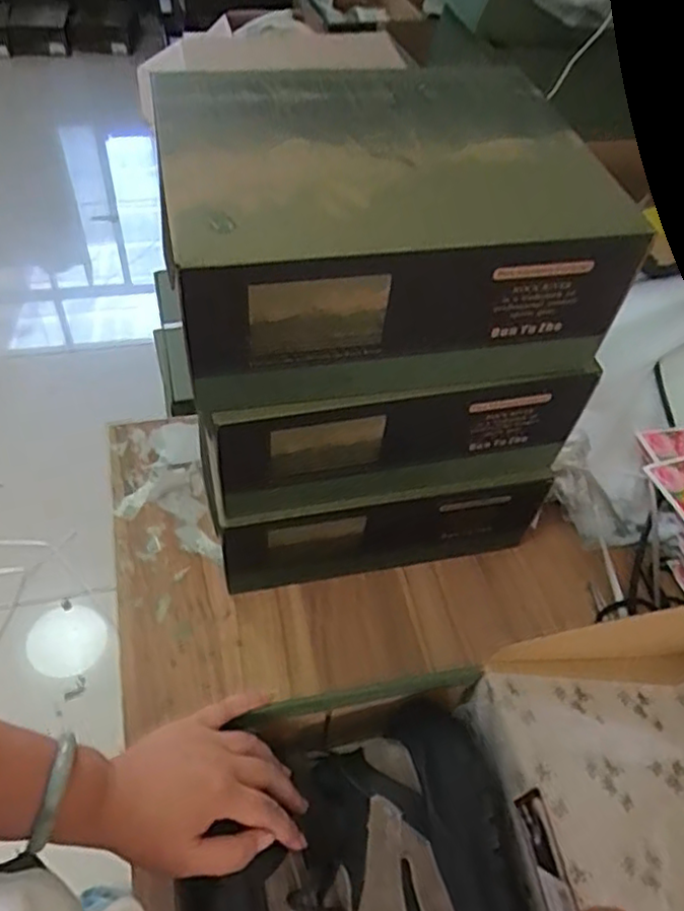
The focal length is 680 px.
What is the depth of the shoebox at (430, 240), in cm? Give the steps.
Edges: (165, 250), (641, 213)
Physical span ≈ 38.7 cm
Apparent span = √((641 − 165)² + (250 − 213)²) = 477 px
Depth = focal length × physical span ÷ apparent span = 680 × 38.7 ÷ 477 = 55.2 cm
